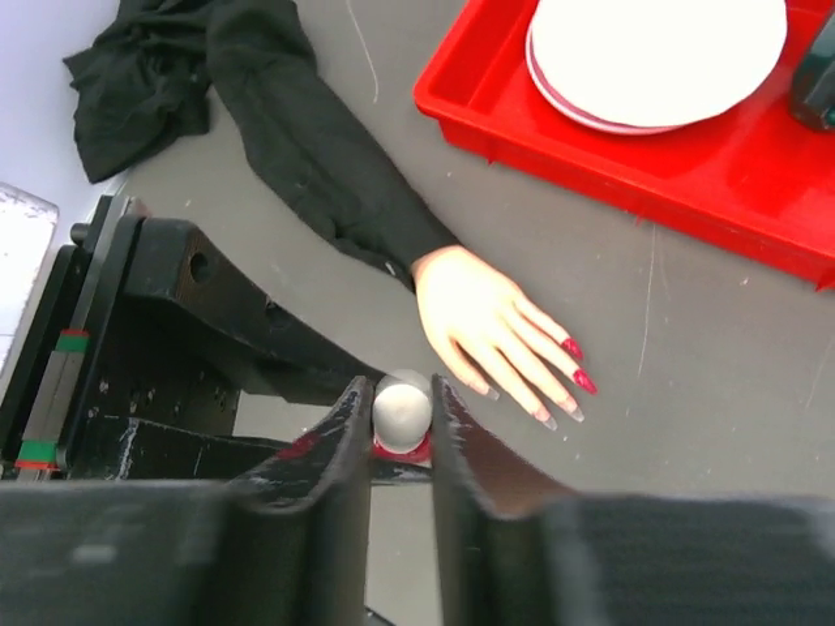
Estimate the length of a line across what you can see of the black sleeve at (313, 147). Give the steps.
Physical span ≈ 11.0 cm
Endpoints: (265, 180), (356, 118)
Span in the image = √((356 − 265)² + (180 − 118)²) = 110 px
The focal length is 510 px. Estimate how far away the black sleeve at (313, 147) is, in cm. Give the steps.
Distance = focal length × physical span / span in the image = 510 × 11.0 / 110 = 51.0 cm
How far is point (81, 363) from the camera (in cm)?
10.9
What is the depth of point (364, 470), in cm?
8.9
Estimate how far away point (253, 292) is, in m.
0.145
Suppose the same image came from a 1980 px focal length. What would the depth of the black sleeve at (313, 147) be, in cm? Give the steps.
Distance = focal length × physical span / span in the image = 1980 × 11.0 / 110 = 198.0 cm
